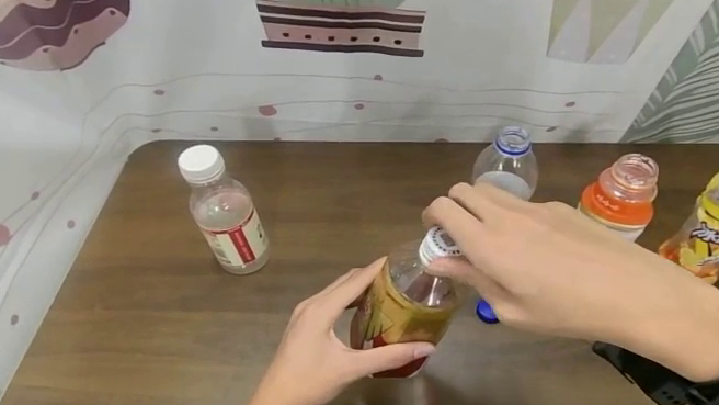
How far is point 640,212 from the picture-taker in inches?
19.25

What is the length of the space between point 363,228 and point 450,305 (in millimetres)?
325

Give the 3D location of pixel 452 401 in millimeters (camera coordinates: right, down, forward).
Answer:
(94, 222, 540)

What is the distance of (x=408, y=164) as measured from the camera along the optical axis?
74.2 centimetres

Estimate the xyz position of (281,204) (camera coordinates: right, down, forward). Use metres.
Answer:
(-0.103, 0.002, 0.705)

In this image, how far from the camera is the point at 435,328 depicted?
0.387 m

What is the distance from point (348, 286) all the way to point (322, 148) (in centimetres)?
39.5

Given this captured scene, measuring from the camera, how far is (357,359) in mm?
389

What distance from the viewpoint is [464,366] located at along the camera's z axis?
0.564m

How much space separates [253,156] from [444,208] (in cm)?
50.0

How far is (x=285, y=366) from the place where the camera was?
1.272 ft

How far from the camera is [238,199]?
1.844ft

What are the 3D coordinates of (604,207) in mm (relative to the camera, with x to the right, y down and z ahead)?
(237, 6, 498)

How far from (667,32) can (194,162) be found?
0.529m

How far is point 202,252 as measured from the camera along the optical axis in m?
0.677

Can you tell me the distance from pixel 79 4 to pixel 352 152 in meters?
0.380

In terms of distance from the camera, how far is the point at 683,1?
518 millimetres

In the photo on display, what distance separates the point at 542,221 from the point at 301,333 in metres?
0.203
